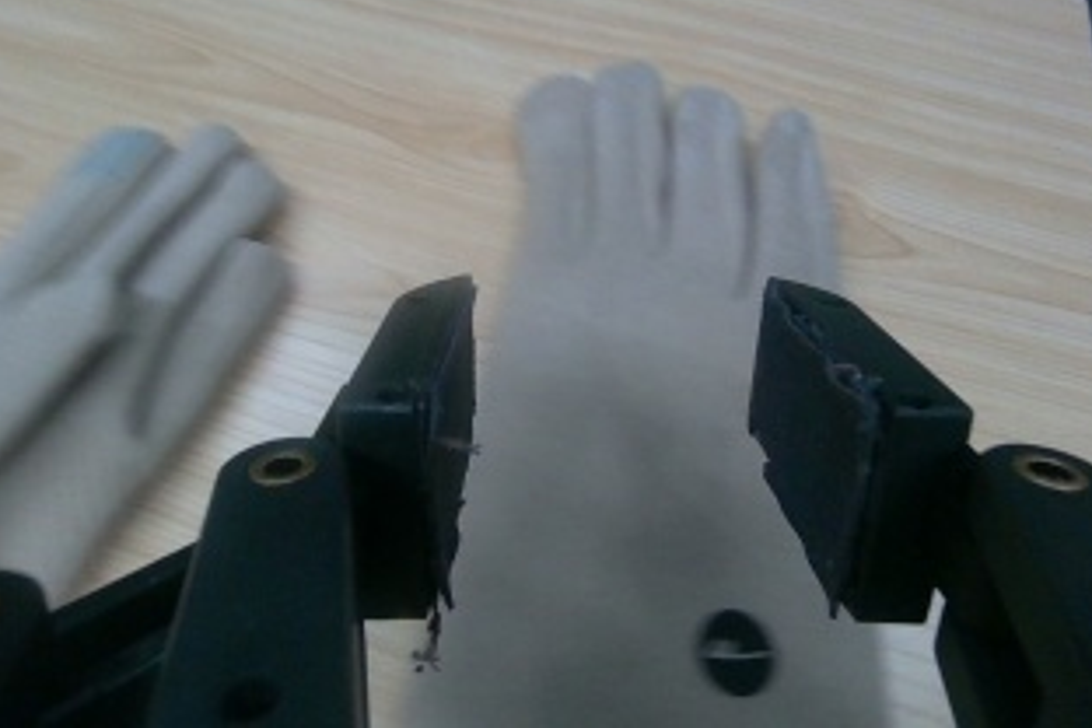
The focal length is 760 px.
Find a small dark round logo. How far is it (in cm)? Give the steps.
Pixel: (736, 649)
Edge pixels: (710, 679), (762, 627)
Apparent span = sqrt((762 - 710)^2 + (679 - 627)^2) = 74 px
Real span: about 1.4 cm
Distance = focal length * real span / apparent span = 760 * 1.4 / 74 = 14.4 cm
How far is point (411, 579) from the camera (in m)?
0.077
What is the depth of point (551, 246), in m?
0.194
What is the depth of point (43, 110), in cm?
23.5
